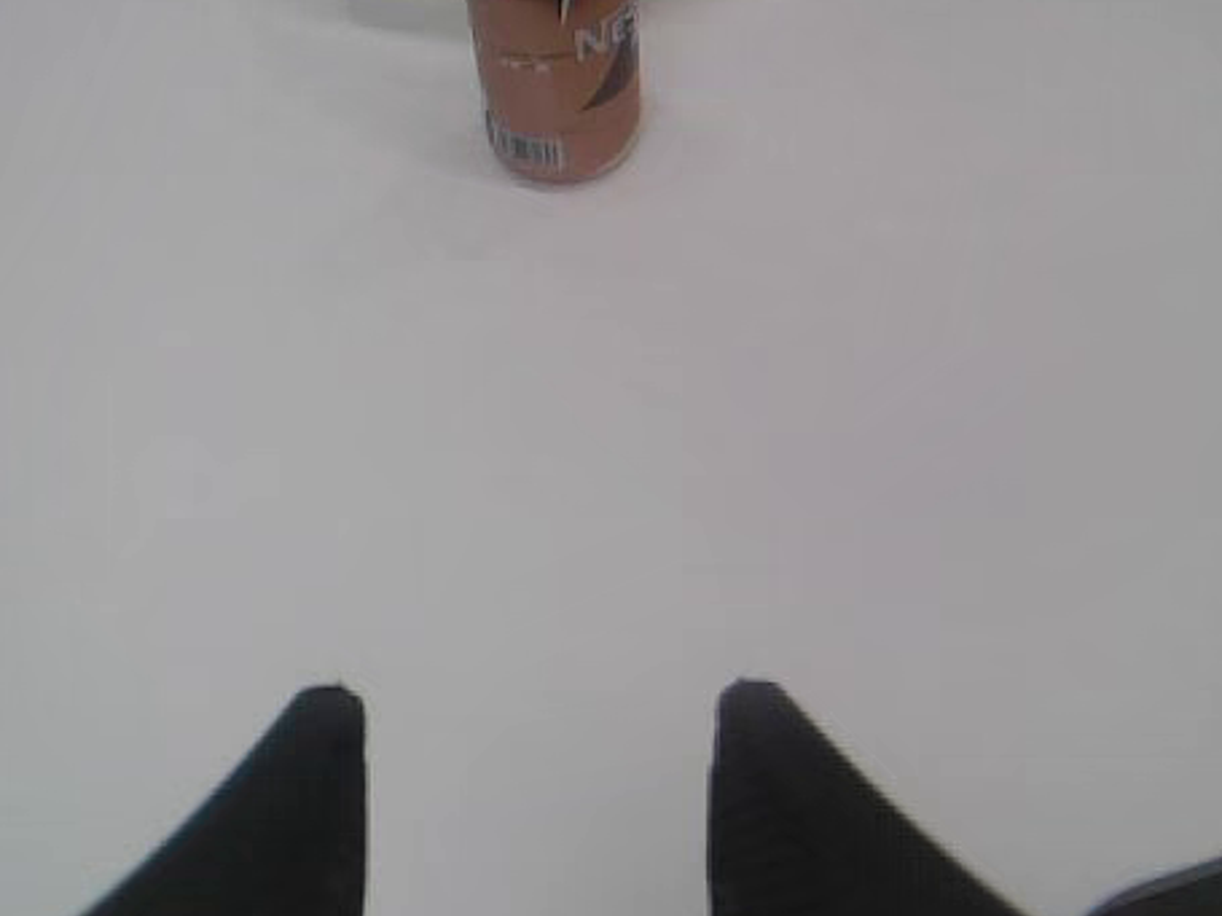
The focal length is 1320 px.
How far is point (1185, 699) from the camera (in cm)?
34.9
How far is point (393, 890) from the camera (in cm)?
34.2
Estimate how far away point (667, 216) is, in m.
0.47
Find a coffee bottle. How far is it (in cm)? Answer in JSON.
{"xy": [557, 33], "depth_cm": 43.2}
